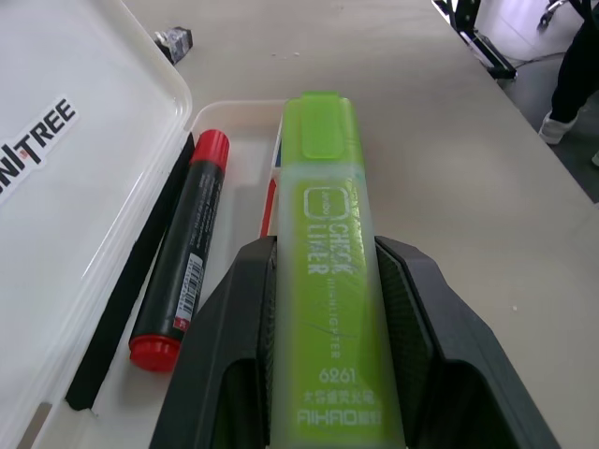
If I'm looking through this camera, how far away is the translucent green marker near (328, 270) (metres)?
0.083

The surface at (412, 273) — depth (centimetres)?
7.5

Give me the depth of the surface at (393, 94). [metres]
0.247

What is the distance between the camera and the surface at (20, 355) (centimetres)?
10.0

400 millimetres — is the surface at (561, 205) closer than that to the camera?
yes

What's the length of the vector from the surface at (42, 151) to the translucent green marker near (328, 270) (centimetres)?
10.9

